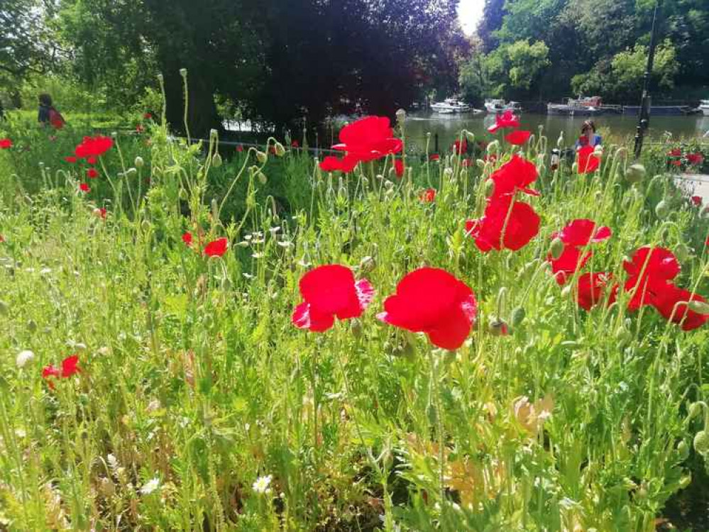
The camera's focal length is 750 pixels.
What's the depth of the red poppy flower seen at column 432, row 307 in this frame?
64.0 cm
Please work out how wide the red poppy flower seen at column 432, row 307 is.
7.5 cm
